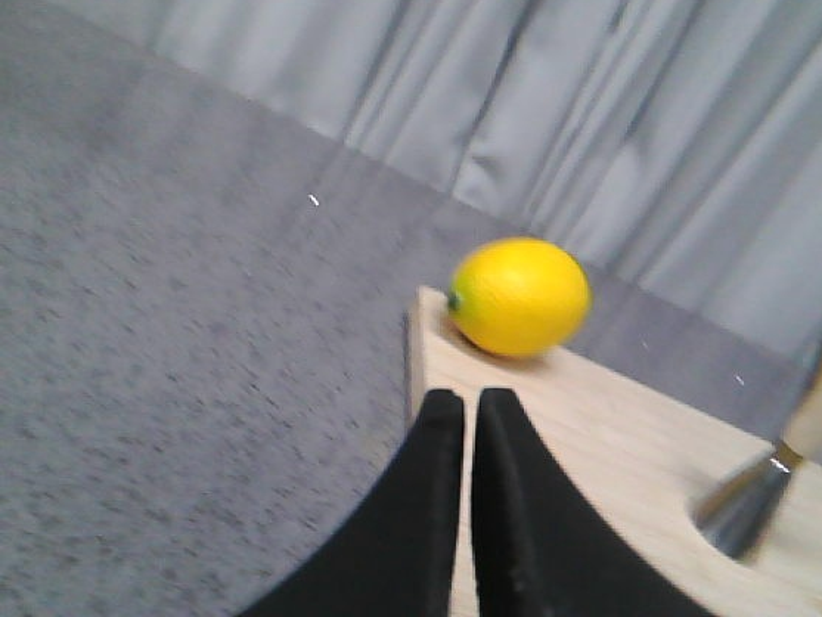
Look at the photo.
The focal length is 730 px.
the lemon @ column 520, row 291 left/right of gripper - Right.
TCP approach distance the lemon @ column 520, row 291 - 24.5 cm.
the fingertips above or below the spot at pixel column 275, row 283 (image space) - Below.
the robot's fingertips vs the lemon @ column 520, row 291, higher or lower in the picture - Lower.
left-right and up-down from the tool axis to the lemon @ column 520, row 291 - Right: 2.8 cm and down: 8.9 cm.
